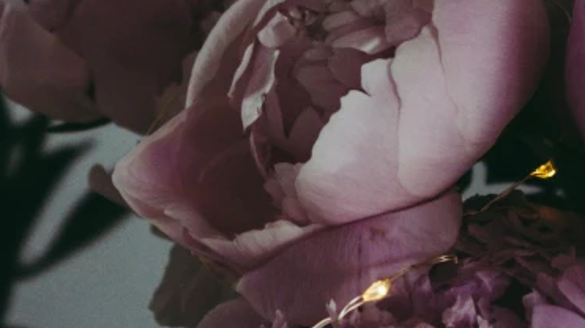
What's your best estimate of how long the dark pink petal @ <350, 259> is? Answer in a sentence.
The span of the dark pink petal @ <350, 259> along its longest direction is 62 mm.
